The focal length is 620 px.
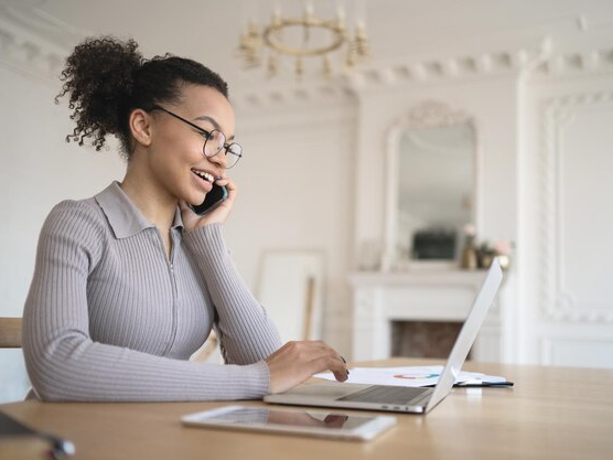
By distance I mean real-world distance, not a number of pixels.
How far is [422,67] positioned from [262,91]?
151 cm

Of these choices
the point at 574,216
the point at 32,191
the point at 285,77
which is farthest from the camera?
the point at 285,77

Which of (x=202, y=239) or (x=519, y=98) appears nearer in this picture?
(x=202, y=239)

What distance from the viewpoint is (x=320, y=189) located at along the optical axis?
564 centimetres

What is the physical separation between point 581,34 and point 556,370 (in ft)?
11.9

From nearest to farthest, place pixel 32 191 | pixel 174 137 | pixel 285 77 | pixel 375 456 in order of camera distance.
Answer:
1. pixel 375 456
2. pixel 174 137
3. pixel 32 191
4. pixel 285 77

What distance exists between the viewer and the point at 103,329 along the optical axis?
112cm

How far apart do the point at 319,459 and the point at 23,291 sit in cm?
424

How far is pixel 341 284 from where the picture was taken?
5.45 meters

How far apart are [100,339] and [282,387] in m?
0.40

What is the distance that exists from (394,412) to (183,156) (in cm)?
71

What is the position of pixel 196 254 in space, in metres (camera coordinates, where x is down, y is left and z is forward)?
(0.05, 0.23, 1.29)

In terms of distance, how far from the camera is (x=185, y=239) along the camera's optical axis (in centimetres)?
131

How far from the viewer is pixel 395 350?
17.1 ft

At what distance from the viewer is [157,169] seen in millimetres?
1295

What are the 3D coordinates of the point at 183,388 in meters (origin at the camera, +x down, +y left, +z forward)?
(0.21, 0.17, 0.84)

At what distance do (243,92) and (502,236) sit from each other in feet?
8.81

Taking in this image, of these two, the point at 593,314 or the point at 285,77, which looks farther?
the point at 285,77

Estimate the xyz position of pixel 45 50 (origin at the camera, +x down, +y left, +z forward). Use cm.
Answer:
(-123, 178, 428)

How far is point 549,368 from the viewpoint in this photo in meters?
1.65

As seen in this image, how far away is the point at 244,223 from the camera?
5.92 meters

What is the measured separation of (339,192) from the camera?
18.3 ft
